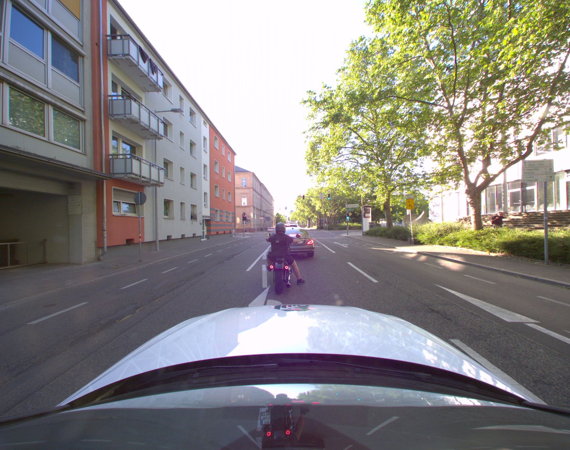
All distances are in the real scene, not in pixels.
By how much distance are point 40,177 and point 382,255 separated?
1431 cm

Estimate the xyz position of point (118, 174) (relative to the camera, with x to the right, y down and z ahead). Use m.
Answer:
(-7.99, -2.27, 10.01)

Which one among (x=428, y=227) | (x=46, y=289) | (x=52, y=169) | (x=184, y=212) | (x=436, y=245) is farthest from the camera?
(x=184, y=212)

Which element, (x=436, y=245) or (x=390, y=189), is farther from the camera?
(x=390, y=189)

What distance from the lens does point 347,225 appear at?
165 feet

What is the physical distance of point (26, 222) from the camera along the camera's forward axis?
908cm

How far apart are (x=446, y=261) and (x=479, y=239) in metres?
3.02

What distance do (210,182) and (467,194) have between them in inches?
828

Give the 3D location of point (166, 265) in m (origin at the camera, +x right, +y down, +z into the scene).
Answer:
(-5.08, 1.73, 8.82)

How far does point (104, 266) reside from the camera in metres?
8.63

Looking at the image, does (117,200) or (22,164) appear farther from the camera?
(117,200)

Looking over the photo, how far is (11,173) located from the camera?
7062 millimetres

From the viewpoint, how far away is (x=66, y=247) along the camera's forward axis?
29.6ft

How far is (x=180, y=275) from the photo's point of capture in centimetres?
701

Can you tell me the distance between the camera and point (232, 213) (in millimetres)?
30404

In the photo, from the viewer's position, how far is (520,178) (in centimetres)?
725

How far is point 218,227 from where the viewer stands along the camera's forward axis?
24.5 meters

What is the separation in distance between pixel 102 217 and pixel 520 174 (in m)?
16.4

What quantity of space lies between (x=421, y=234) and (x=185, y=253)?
15040mm

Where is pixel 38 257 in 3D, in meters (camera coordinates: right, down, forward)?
(-10.68, 1.42, 9.08)

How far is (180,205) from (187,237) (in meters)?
2.66

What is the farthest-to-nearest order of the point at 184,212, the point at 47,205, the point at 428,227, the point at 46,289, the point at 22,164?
1. the point at 184,212
2. the point at 428,227
3. the point at 47,205
4. the point at 22,164
5. the point at 46,289

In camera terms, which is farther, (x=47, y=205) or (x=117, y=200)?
(x=117, y=200)
